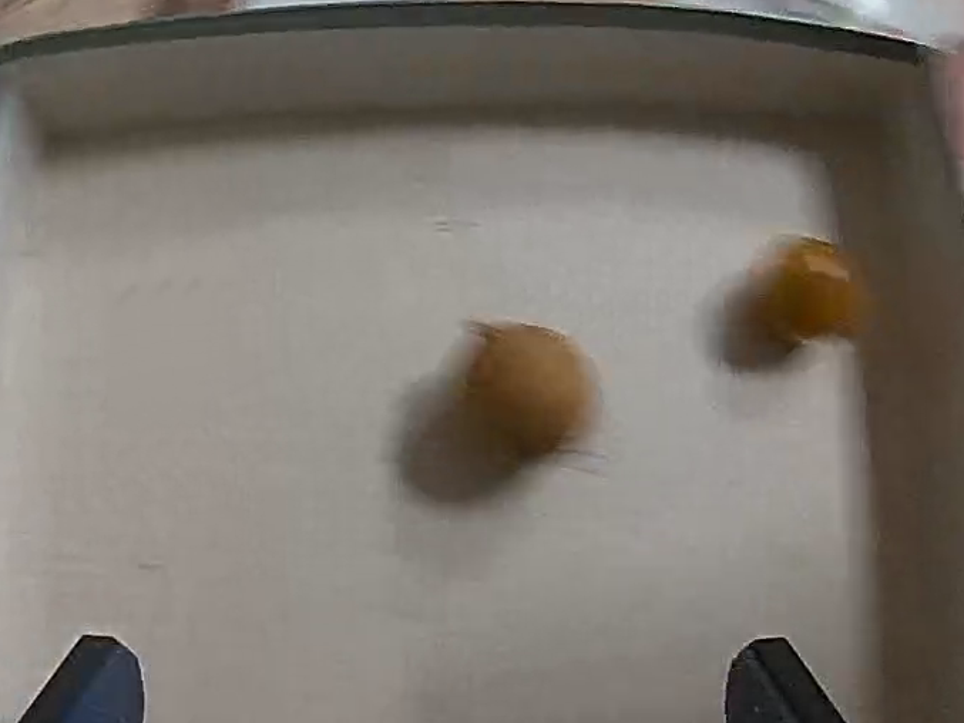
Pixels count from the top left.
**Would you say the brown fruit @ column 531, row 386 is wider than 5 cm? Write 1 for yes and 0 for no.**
0

